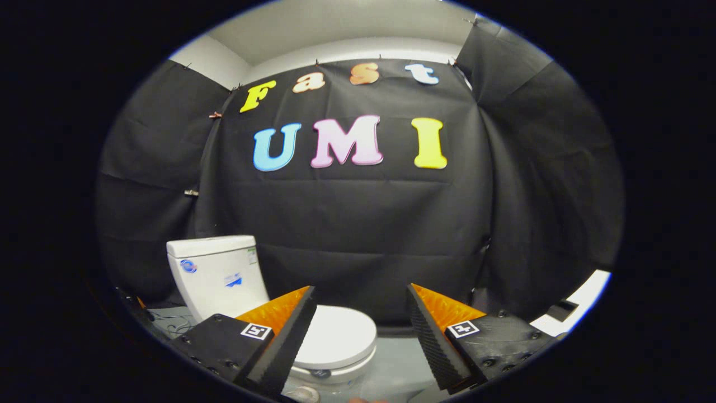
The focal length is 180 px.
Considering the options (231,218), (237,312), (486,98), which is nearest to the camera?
(237,312)

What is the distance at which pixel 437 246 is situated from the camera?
2.564 feet

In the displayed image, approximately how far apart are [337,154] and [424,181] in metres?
0.469

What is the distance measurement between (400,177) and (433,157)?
0.208m

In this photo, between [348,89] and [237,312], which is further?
[348,89]

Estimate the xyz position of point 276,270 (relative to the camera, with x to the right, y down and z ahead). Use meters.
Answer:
(-0.471, 0.382, 0.869)

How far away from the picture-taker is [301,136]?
95.1 centimetres

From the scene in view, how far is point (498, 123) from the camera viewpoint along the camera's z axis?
0.658 m

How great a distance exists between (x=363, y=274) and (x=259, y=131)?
1199mm

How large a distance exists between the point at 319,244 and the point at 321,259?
87 millimetres

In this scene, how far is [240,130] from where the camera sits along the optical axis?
40.17 inches

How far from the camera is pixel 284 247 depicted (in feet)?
2.877

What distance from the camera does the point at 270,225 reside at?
0.901 meters

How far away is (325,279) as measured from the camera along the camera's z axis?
0.838 meters

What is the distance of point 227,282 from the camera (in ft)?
1.421

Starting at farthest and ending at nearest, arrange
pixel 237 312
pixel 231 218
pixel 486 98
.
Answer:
pixel 231 218, pixel 486 98, pixel 237 312

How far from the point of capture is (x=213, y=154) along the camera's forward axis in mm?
1001

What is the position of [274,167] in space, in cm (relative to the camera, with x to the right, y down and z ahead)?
(-50.8, -27.2, 94.8)

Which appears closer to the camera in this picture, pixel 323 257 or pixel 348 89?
pixel 323 257

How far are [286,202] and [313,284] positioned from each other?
50.6 cm

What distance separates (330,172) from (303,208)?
0.250 meters

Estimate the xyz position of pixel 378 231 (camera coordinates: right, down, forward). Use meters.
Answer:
(0.073, 0.119, 0.833)

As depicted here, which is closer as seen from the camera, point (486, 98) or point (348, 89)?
point (486, 98)
